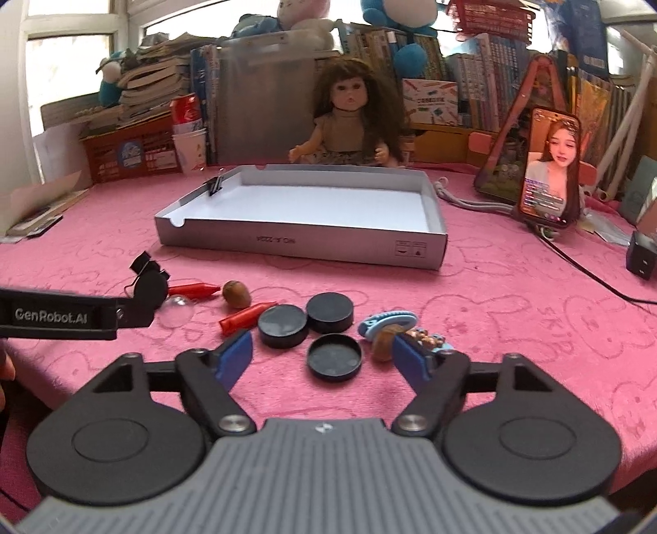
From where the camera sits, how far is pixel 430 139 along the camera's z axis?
58.0cm

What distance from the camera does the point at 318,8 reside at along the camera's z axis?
550 mm

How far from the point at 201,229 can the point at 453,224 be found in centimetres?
28.9

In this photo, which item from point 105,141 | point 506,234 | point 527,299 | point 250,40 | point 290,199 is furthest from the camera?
point 105,141

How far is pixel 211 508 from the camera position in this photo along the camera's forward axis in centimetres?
3.3

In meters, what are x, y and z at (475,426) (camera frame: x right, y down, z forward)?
(0.031, 0.034, 0.051)

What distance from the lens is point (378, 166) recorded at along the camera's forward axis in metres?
0.531

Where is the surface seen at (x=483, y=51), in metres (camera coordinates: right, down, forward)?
(0.342, -0.452, 0.479)

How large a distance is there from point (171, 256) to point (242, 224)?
0.095 meters

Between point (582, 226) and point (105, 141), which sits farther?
point (105, 141)

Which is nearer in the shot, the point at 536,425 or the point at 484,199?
the point at 536,425

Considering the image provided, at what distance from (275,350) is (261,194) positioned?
31.1cm

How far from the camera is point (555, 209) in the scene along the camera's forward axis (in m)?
0.310

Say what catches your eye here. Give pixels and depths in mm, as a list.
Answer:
- upturned black cap (335,355): 182 mm
- grey tray (300,245): 280 mm

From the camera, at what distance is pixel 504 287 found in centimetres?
23.8

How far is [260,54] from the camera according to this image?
564mm

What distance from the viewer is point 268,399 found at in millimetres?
160

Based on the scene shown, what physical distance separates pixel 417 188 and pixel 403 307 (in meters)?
0.280
